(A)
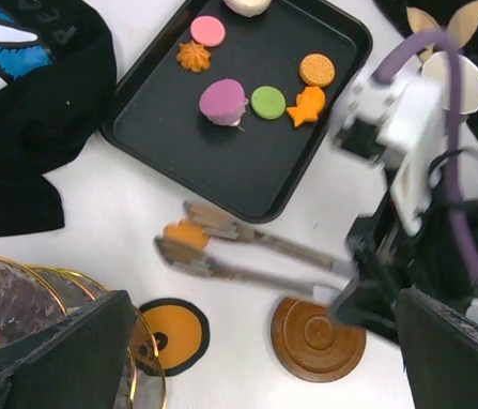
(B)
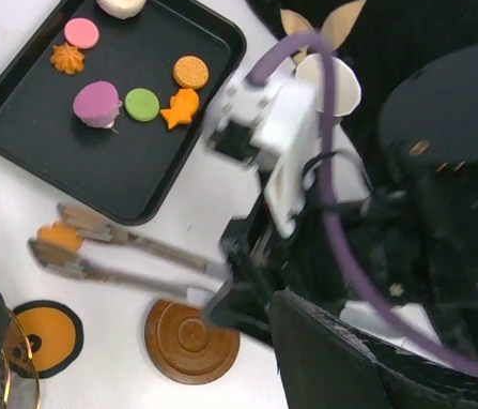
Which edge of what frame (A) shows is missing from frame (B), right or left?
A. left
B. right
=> A
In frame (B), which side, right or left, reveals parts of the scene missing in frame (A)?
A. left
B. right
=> B
